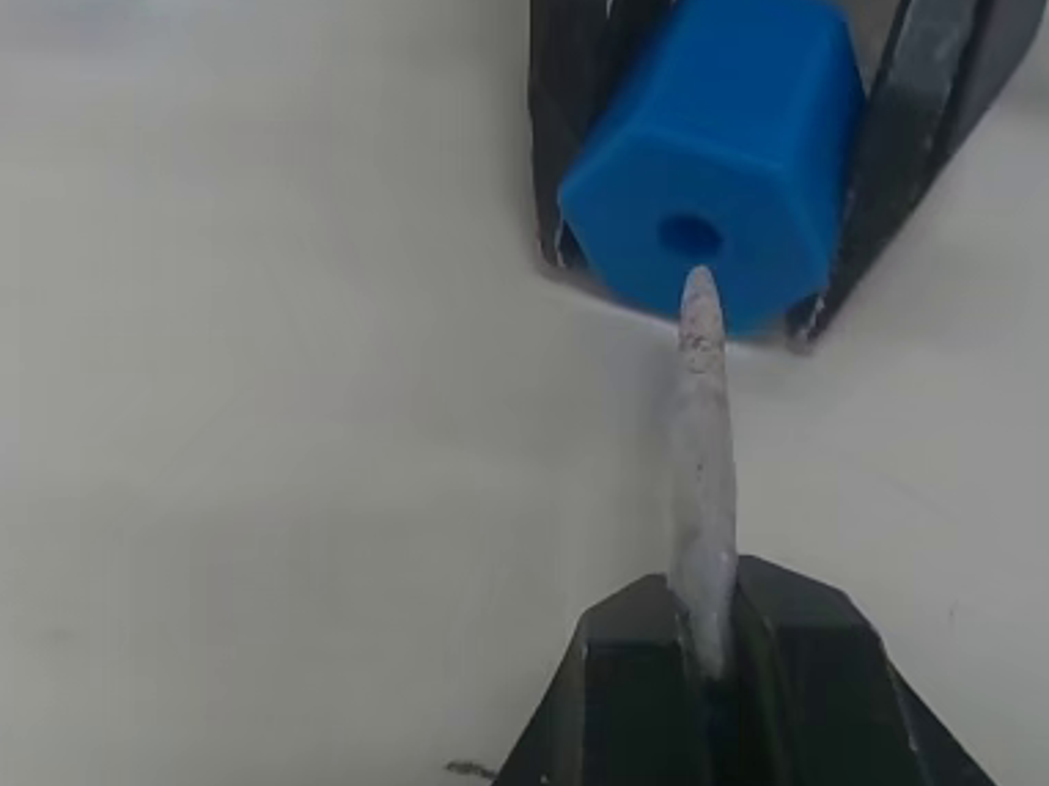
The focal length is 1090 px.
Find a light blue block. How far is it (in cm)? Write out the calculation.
Location: (712, 160)
Opposite edges: (603, 120), (840, 179)
Apparent span = sqrt((840 - 603)^2 + (179 - 120)^2) = 244 px
Physical span: about 2.7 cm
Distance from the camera = focal length * physical span / apparent span = 1090 * 2.7 / 244 = 12.1 cm
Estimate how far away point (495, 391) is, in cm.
12.8
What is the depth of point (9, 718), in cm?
10.7
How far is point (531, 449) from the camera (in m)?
0.12
